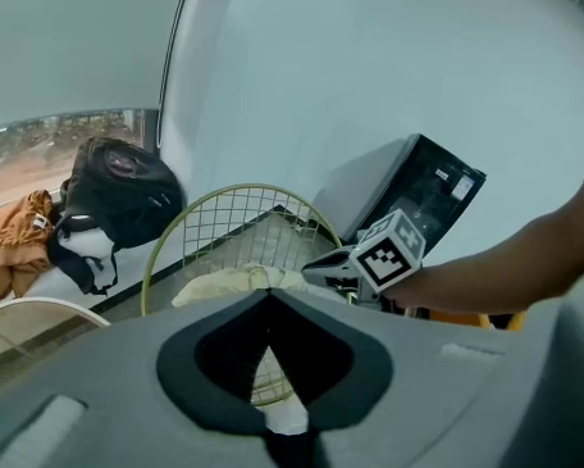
### Is point (174, 96) nearer to the camera than point (419, 122), or the other way round?
[A] point (419, 122) [B] point (174, 96)
B

### distance from camera to point (243, 168)?
[A] 67.0 in [B] 16.4 in [C] 33.2 in
C

### How far is point (251, 250) away from point (419, 122)?
[A] 55.0 in [B] 27.4 in
A

### is point (407, 234) nearer to camera compared to point (155, 212)
[A] Yes [B] No
A

### How far apart are point (264, 251) and point (174, 96) in real space, point to point?
[A] 6.7 in [B] 22.5 in [C] 41.3 in [D] 12.2 in
C

### Along the viewing direction, how far away is point (251, 250)?
[A] 50.7 in [B] 89.0 in
A

### What's the range from the camera to point (264, 251)?
[A] 157.8 in [B] 52.2 in [C] 90.7 in [D] 30.0 in
B

